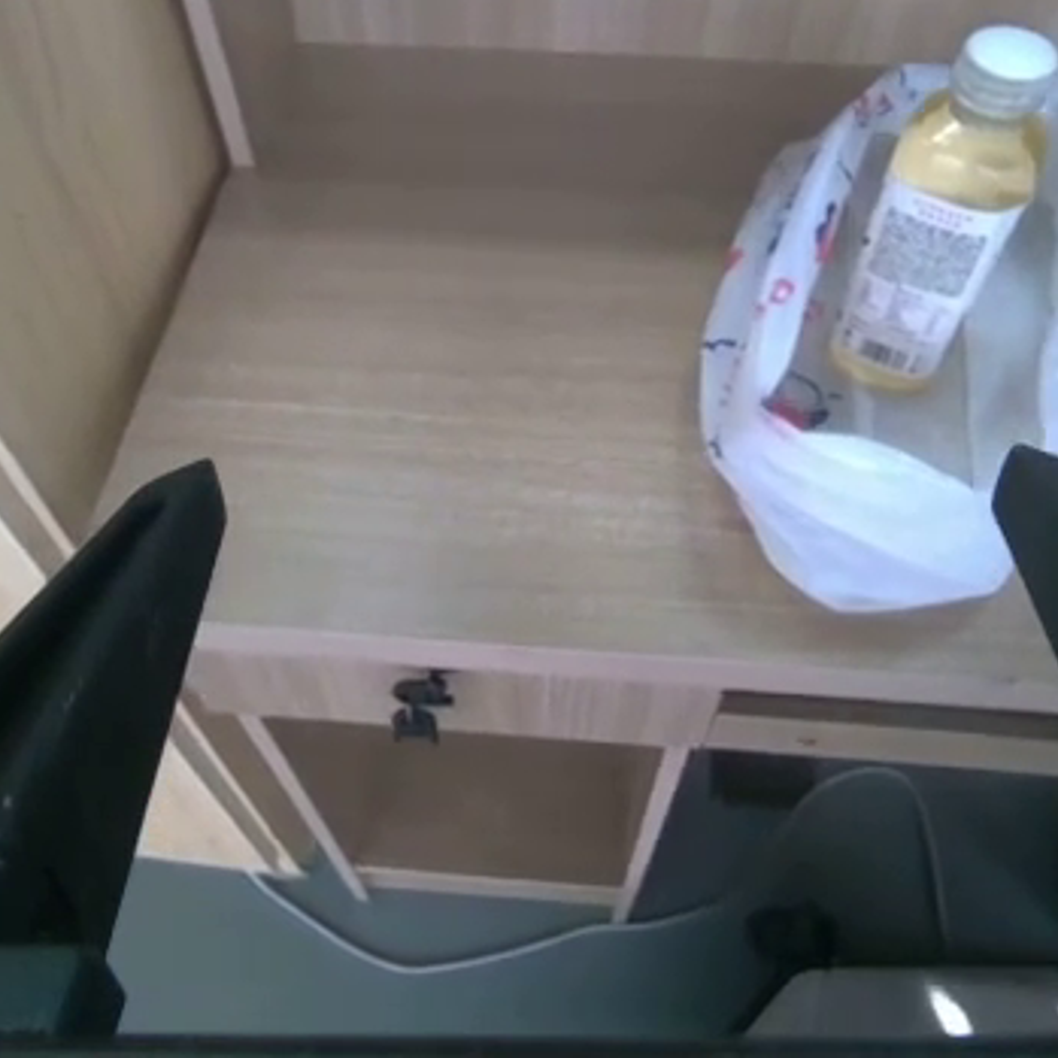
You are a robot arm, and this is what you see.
If this photo were flipped top-to-bottom, on which side of centre would the bag at pixel column 859, row 468 be: left or right?
right

If the wrist turned the camera toward the bag at pixel column 859, row 468, would it be turning left or right?
right

